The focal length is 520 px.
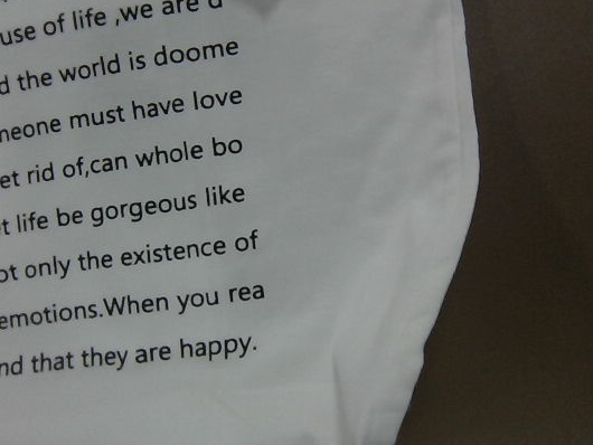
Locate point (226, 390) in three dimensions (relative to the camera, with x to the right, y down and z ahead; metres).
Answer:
(-0.031, 0.076, 0.236)

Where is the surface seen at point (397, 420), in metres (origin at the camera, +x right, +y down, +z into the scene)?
(0.033, 0.065, 0.170)

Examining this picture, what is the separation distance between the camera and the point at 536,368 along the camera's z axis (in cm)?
21.8

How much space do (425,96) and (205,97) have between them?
10.0 centimetres

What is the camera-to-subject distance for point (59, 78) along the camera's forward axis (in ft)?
0.818

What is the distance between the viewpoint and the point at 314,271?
23.1 cm

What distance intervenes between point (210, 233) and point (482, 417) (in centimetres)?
14.4

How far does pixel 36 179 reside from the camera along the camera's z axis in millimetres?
252

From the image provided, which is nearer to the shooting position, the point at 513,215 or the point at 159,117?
the point at 513,215

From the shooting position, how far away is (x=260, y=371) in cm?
23.4

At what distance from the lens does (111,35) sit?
9.63 inches

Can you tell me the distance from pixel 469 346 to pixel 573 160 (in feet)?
0.299

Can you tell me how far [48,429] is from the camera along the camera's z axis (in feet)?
0.816

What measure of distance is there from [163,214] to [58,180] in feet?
0.180

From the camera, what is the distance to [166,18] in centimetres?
24.1

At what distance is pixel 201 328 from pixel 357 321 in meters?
0.074

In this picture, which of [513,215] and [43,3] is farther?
[43,3]

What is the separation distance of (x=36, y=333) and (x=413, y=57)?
8.52 inches

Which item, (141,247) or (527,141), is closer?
(527,141)

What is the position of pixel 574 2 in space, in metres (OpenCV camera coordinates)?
(0.120, -0.095, 0.216)

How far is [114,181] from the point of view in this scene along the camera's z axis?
24.5cm
